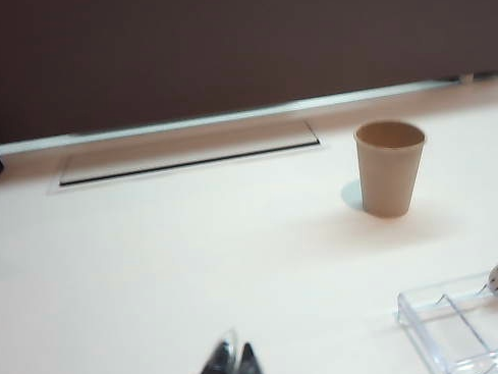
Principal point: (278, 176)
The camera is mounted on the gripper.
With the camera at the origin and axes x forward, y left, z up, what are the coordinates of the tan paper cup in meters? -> (0.470, -0.121, 0.014)
